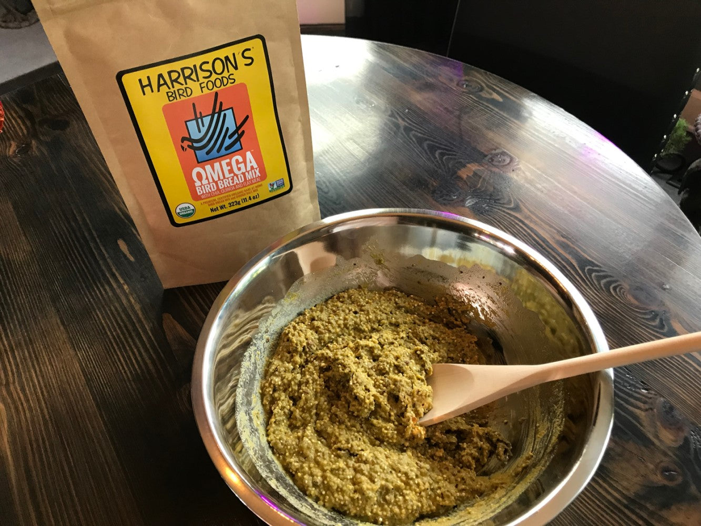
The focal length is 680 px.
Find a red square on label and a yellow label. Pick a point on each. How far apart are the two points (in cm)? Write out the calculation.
Red square on label: at (216, 142), depth ≈ 45.8 cm
Yellow label: at (210, 130), depth ≈ 45.2 cm
Offset in the image plane ≈ 0.7 cm
Depth offset = 45.8 − 45.2 = 0.6 cm
Distance = √(offset in the image plane² + depth offset²) = √(0.7² + 0.6²) = 0.9 cm
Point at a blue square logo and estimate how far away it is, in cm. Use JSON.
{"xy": [214, 134], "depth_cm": 45.5}
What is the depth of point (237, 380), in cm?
45.0
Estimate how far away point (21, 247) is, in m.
0.56
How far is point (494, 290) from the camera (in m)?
0.49
